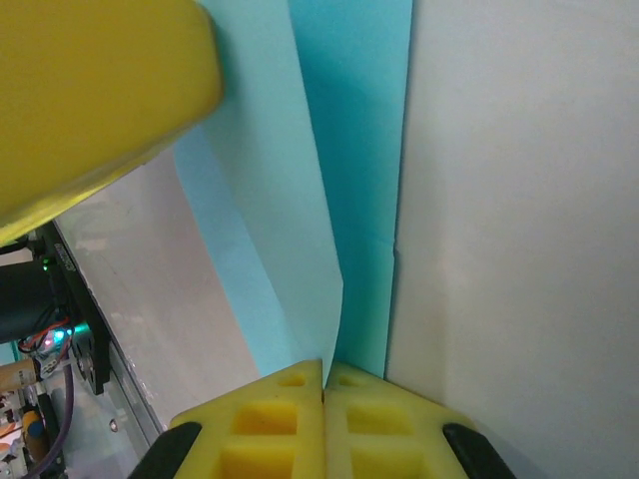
Tell me whether the surface at (216,426) is closer to the camera than the paper at pixel (300,199). Return a boolean.
True
How far is the surface at (329,132) from me, looking through this camera? (Unit: centimeters)
Estimated at 7.5 centimeters.
How far away does the surface at (128,420) sit from the point where this was shot? (Unit: centimeters)
It's about 27.3 centimeters away.
